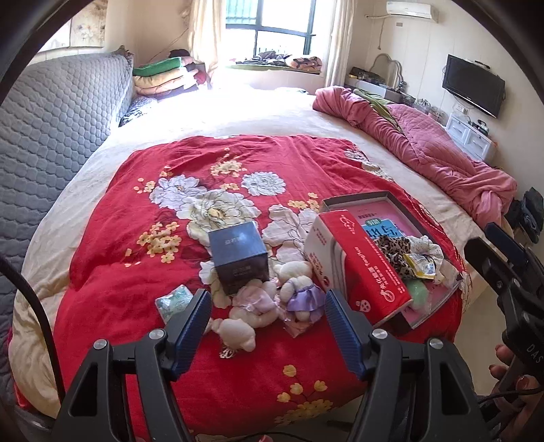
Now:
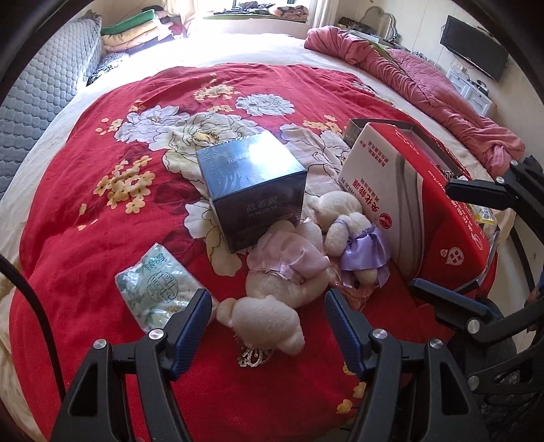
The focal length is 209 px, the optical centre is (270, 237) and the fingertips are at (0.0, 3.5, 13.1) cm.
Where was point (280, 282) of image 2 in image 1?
[246, 312]
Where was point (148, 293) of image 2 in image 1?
[175, 311]
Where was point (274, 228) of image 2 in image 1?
[249, 283]
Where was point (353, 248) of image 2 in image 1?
[296, 298]
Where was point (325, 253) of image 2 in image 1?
[278, 300]
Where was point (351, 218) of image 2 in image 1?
[298, 279]
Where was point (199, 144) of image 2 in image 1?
[212, 219]
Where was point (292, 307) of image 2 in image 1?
[251, 326]
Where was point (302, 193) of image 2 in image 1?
[267, 264]
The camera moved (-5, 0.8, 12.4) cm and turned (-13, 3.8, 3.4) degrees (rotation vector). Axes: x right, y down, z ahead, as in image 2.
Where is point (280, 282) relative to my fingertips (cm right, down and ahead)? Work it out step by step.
In image 1: (246, 312)
Lens distortion: small
Without the rotation = (246, 312) rotated by (13, -3.8, -3.4) degrees = (236, 264)
Disparity in x = 236 - 280 = -44 px
Pixels from centre = 236 - 270 = -34 px
Depth = (focal length · move right - pixels from centre · move ahead) / disparity = (209 · (-5) - (-34) · 12.4) / (-44) = (-1045 - (-421.6)) / (-44) = -623.4 / (-44) = 14.2 cm
Right of the camera = (x - centre x) · depth / focal length = (280 - 270) · 14.2 / 209 = 0.7 cm
Down from the camera = (y - centre y) · depth / focal length = (282 - 237) · 14.2 / 209 = 3.1 cm
From the fingertips = (right, down, depth) - fingertips = (0.7, 3.1, 14.2) - (0.0, 3.5, 13.1) = (0.7, -0.4, 1.1) cm
Between the fingers? maybe
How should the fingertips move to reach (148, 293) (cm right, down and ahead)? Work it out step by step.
In image 1: (175, 311)
Lens distortion: too large to triangulate
Depth by eye ≈ 13.1 cm
Right of the camera ≈ -9.0 cm
Down from the camera ≈ 4.1 cm
From the fingertips = (right, down, depth) - fingertips = (-9.0, 4.1, 13.1) - (0.0, 3.5, 13.1) = (-9.0, 0.6, 0.0) cm
Between the fingers? no
